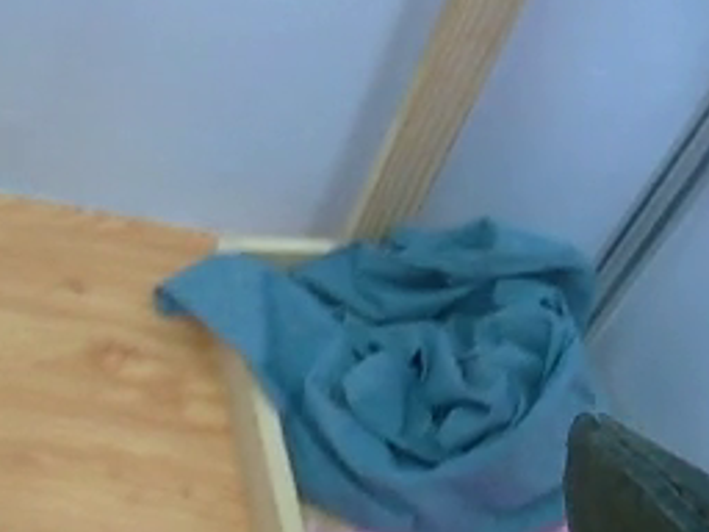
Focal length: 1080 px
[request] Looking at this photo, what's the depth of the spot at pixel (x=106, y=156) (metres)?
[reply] ~0.853m
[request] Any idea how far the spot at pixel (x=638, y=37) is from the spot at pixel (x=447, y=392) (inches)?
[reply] ~11.6in
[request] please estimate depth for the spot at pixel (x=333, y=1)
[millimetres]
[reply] ~767mm
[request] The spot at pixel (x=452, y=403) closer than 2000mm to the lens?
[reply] yes
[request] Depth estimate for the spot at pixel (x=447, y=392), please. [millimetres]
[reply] ~740mm
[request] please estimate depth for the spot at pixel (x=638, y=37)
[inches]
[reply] ~31.4in
